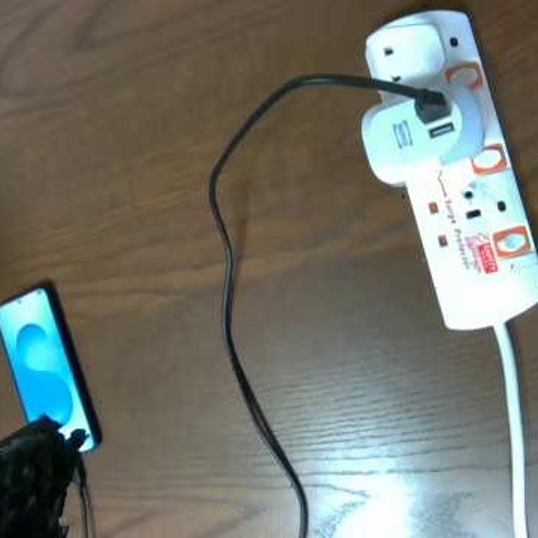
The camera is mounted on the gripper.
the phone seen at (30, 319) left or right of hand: left
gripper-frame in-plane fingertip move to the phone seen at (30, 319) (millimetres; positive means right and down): [-247, 162]
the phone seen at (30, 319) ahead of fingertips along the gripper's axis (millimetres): 320
